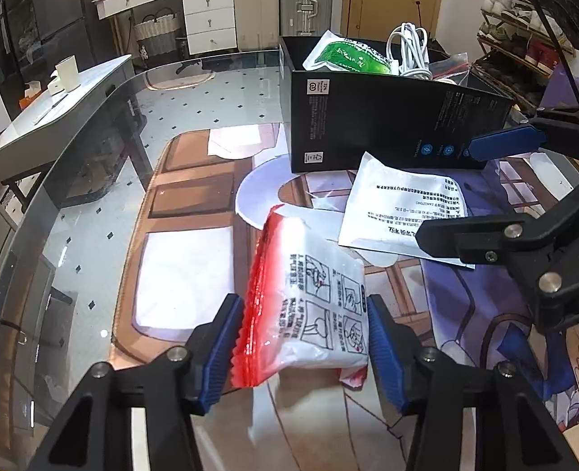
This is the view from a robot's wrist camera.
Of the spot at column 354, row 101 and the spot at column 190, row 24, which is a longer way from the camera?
The spot at column 190, row 24
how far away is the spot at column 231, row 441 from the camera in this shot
88 mm
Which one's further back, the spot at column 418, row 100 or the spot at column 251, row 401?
The spot at column 418, row 100
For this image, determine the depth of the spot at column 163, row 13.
1292 mm
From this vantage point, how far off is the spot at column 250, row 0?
1264 mm
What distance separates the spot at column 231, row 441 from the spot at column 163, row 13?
2182 mm
